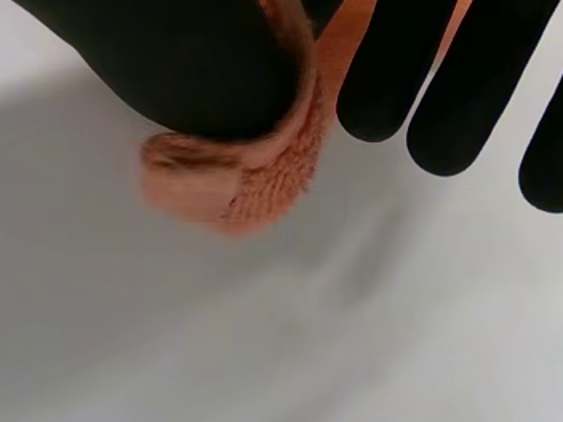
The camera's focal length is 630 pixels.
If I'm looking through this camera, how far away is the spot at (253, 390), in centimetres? 19cm
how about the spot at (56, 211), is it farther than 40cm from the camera No
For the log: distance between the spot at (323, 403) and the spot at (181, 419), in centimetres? 4cm
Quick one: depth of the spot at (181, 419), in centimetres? 18cm
